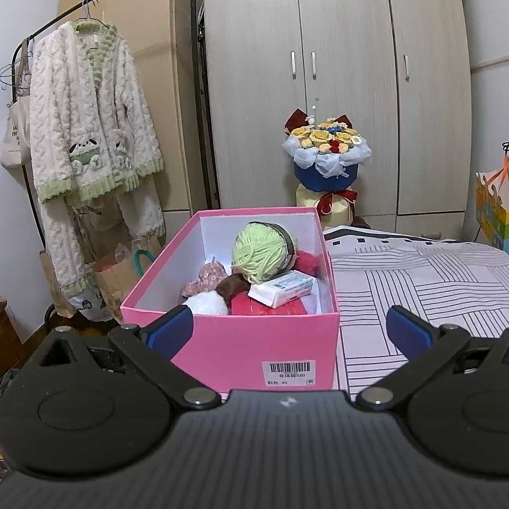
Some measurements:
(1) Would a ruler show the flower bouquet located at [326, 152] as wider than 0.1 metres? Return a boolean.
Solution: True
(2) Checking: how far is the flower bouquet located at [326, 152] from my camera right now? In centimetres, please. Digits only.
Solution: 82.5
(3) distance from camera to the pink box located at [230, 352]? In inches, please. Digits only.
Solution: 10.2
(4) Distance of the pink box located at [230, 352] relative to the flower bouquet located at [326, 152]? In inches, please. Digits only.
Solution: 26.9
